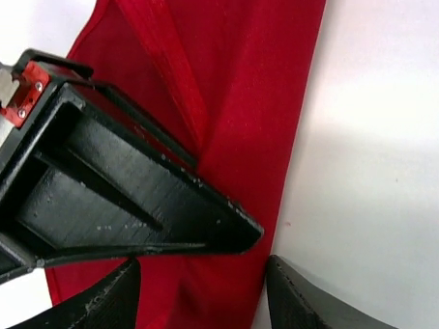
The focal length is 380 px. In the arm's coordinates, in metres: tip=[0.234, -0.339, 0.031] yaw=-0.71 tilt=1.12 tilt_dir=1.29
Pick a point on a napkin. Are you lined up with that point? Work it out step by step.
Napkin: pixel (247, 81)
Where the gripper would land, going straight down: (209, 264)
Error right in the image ≈ 0.023 m
Error up in the image ≈ 0.068 m
Image right, in the arm's axes = (cos(yaw), sin(yaw)) = (cos(-0.71), sin(-0.71)) = (0.758, -0.652)
Image up, in the arm's axes = (-sin(yaw), cos(yaw)) = (0.652, 0.758)
Move = error right * image right + error up * image up = 0.023 * (0.758, -0.652) + 0.068 * (0.652, 0.758) = (0.062, 0.037) m
New position = tip + move = (0.234, -0.339) + (0.062, 0.037) = (0.296, -0.302) m
Distance to move = sqrt(0.062^2 + 0.037^2) = 0.072 m
Lined up (within 0.02 m)? 0.072 >= 0.02, so no
